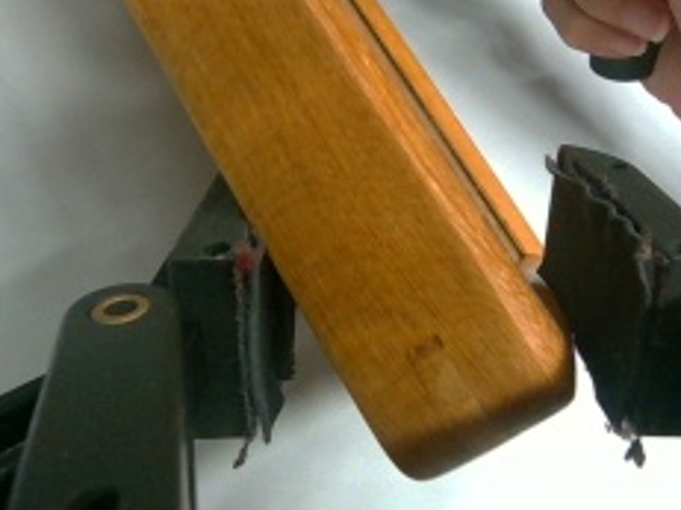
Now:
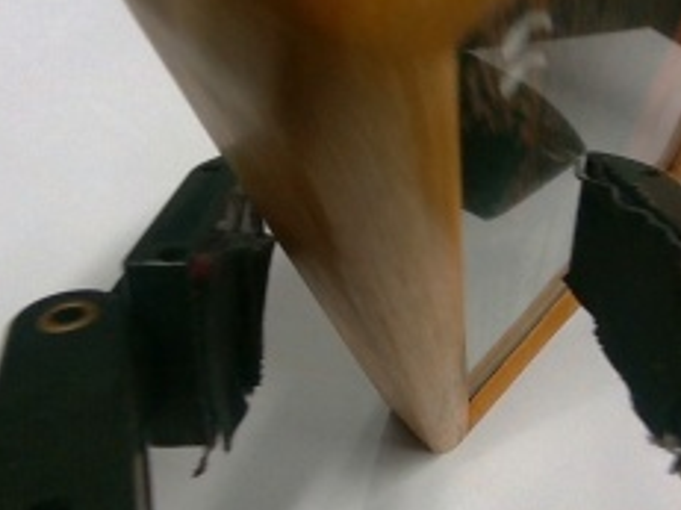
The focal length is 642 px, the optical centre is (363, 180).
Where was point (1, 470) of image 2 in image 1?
on the gripper
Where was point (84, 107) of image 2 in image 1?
out of view
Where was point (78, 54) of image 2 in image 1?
out of view
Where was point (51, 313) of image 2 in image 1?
on the gripper
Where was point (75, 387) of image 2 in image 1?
on the gripper
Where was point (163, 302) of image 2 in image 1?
on the gripper
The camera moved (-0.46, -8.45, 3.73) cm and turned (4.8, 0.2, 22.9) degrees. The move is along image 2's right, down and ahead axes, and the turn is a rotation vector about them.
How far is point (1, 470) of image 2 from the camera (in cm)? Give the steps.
In image 1: it moves with the camera, so can't triangulate
Depth ≈ 5.1 cm
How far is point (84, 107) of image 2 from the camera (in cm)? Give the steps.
In image 1: out of view, so can't triangulate
Depth ≈ 23.4 cm
